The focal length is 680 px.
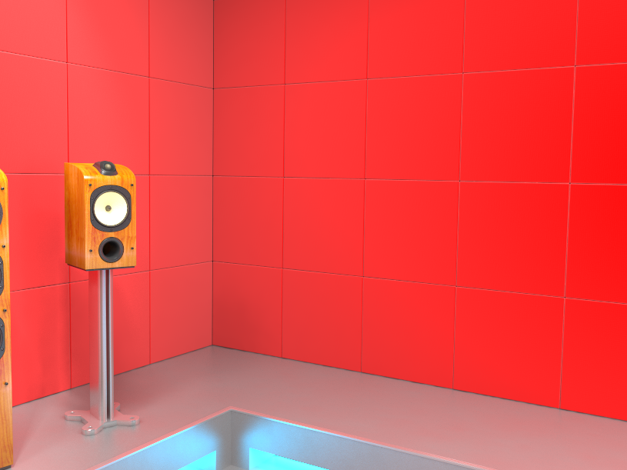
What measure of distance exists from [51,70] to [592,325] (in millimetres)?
2607

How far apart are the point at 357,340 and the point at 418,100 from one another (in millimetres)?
1255

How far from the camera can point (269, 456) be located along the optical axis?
307 centimetres

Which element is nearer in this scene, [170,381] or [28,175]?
[28,175]

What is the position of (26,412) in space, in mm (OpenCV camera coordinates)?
(-1204, 746, 2905)

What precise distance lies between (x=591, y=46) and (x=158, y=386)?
248 cm

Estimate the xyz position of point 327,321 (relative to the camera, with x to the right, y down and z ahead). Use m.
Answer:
(0.07, 0.46, 3.62)

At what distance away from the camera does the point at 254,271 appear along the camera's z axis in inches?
152

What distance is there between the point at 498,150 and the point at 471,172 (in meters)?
0.16

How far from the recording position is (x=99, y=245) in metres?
2.64

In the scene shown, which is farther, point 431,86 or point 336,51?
point 336,51

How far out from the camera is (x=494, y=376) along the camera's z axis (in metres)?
3.16

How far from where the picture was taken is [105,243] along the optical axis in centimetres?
265

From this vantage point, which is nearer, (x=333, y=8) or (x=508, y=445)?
(x=508, y=445)

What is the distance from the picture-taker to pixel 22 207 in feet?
9.68

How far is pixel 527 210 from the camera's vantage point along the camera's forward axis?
9.92ft

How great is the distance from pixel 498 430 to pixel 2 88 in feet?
8.07

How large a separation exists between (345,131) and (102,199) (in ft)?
4.43

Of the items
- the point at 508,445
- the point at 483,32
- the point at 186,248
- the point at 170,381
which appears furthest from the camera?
the point at 186,248

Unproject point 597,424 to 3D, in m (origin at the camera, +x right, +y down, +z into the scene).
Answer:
(1.19, 0.79, 2.83)

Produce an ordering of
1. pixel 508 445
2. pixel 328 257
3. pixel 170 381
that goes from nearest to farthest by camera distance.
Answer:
pixel 508 445 → pixel 170 381 → pixel 328 257

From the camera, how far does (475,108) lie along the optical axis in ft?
10.2

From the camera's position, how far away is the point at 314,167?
3.61 metres
